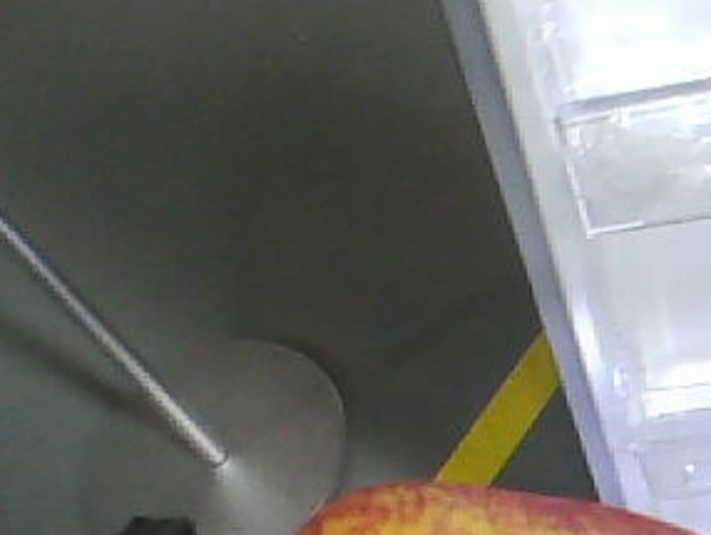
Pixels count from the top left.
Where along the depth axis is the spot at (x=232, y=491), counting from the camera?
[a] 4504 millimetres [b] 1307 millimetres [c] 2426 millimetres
b
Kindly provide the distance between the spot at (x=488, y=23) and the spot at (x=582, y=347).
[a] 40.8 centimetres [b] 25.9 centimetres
b
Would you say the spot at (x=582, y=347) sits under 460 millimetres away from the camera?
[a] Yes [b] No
b
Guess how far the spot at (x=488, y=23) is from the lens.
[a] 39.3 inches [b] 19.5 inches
b
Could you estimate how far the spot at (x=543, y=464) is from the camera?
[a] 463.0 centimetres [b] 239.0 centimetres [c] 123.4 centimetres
c
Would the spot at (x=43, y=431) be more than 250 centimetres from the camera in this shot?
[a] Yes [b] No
b
